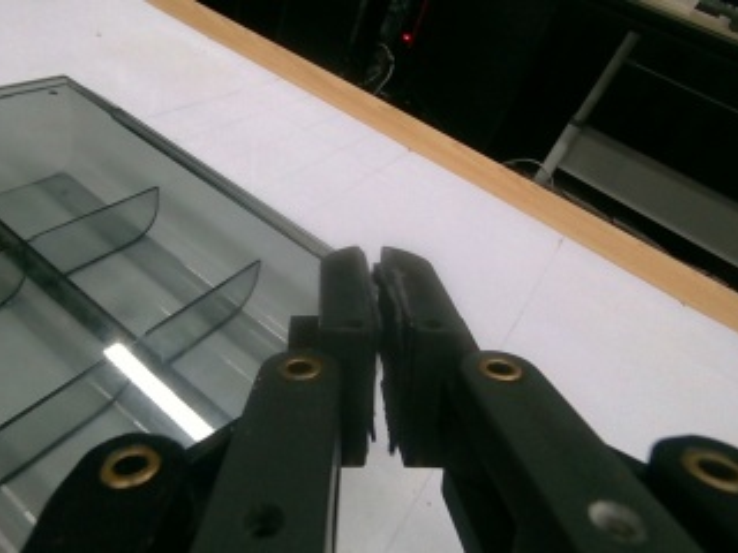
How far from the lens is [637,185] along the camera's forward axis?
4.845 ft

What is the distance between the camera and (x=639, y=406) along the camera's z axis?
9.46 inches

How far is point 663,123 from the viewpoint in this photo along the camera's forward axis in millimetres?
1378

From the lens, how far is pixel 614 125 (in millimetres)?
1434

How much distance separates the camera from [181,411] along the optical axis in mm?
163

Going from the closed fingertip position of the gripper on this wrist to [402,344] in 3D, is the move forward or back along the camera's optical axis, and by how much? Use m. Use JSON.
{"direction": "back", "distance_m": 0.030}

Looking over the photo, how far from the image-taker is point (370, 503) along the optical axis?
165 mm

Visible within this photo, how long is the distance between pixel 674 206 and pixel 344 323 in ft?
5.34

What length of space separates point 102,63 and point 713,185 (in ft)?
4.98

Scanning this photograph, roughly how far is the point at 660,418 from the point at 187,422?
0.21 meters

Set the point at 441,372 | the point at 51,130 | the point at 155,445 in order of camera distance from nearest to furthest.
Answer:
1. the point at 155,445
2. the point at 441,372
3. the point at 51,130

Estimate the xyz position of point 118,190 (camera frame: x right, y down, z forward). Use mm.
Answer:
(-116, -40, 223)

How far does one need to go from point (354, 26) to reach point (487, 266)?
143.7 centimetres

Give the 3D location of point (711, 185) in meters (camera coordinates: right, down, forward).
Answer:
(0.900, -0.241, 1.389)

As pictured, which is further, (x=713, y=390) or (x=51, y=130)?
(x=713, y=390)

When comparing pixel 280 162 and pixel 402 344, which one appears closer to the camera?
pixel 402 344

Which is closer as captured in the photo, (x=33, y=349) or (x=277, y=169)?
(x=33, y=349)

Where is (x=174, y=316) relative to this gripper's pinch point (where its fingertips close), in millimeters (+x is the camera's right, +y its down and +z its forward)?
(-65, 5, 49)

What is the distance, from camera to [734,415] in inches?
10.04

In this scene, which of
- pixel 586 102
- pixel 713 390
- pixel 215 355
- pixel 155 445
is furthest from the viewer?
pixel 586 102

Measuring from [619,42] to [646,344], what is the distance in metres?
1.32

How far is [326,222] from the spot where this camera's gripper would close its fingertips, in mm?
164

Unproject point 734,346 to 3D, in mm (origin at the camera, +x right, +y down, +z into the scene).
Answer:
(207, 40, 300)

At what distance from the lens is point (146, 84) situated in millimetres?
322

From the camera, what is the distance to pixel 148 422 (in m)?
0.16

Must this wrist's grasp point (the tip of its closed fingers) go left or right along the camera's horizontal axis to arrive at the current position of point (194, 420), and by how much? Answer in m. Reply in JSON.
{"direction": "left", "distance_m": 0.058}

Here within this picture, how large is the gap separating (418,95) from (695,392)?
178.4 centimetres
